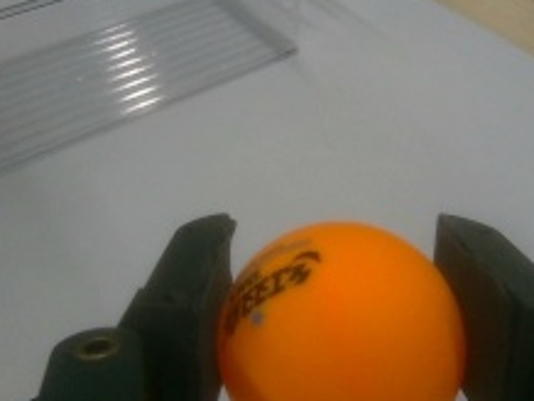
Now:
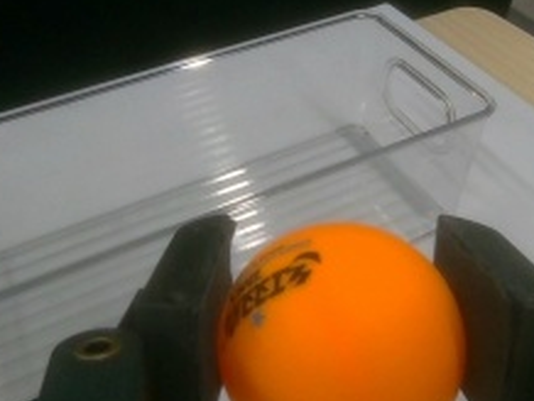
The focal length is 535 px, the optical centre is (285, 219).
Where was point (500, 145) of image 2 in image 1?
out of view
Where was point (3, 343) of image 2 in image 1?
out of view
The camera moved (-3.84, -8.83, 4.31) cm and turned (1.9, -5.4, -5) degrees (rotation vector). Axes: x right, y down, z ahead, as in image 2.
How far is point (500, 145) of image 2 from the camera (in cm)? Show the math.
Match in image 1: out of view, so can't triangulate
Depth by eye ≈ 31.1 cm
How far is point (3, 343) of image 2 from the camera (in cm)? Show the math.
Match in image 1: out of view, so can't triangulate
Depth by eye ≈ 23.2 cm
